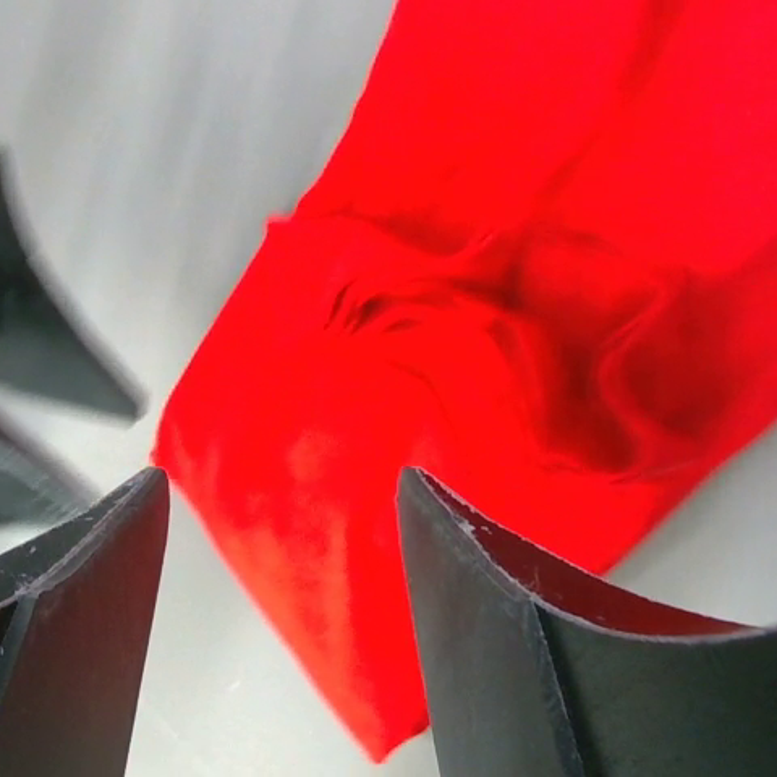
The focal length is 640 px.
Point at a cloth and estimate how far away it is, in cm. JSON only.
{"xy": [536, 290], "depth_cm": 23.4}
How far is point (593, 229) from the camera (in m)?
0.228
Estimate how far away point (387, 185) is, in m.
0.282
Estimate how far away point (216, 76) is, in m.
0.348
